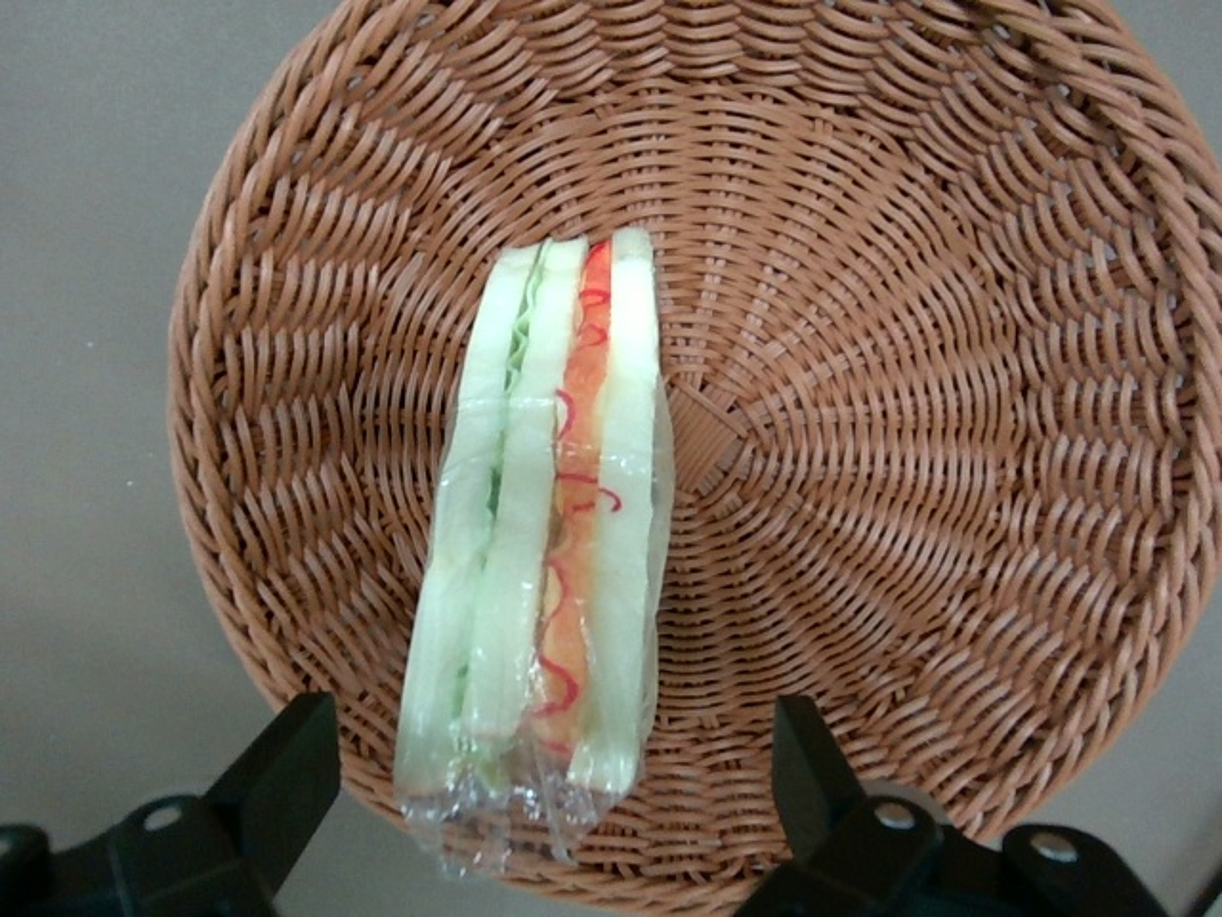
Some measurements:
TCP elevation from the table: 11 cm
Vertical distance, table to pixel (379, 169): 3 cm
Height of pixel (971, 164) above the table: 2 cm
